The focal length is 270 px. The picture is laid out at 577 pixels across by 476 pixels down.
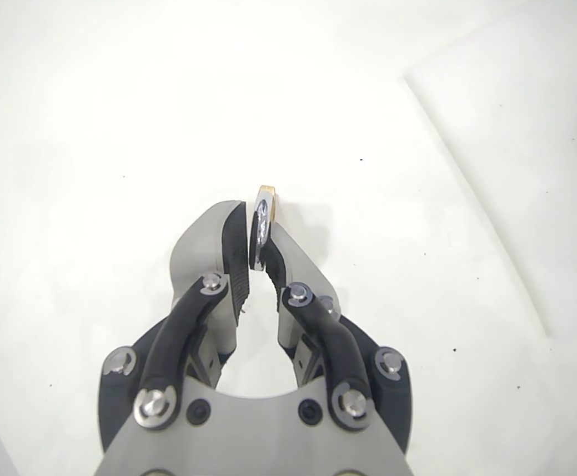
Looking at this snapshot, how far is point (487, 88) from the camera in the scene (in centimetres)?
16.7

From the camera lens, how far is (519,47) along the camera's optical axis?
16.5 cm

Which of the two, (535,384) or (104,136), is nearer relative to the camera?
(104,136)

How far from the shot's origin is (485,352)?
7.26 inches

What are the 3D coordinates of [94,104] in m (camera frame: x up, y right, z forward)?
(0.092, -0.133, 0.161)

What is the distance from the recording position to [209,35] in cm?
16.0

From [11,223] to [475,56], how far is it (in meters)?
0.335

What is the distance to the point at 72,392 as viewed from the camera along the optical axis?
0.180 m

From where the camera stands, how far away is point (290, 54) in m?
0.163

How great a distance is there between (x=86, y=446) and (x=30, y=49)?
0.996ft

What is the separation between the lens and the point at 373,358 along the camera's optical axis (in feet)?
0.265

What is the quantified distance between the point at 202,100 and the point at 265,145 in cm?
5.1

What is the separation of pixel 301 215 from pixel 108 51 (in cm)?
17.3

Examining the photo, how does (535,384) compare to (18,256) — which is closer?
(18,256)

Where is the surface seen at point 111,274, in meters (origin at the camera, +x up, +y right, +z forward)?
(-0.025, -0.123, 0.172)

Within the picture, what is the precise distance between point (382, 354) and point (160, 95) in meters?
0.189

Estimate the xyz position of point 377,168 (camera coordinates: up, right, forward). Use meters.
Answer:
(0.044, 0.056, 0.171)

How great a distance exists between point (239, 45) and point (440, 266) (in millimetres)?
192

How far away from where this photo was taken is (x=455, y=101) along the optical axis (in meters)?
0.168

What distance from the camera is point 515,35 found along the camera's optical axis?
0.164 m
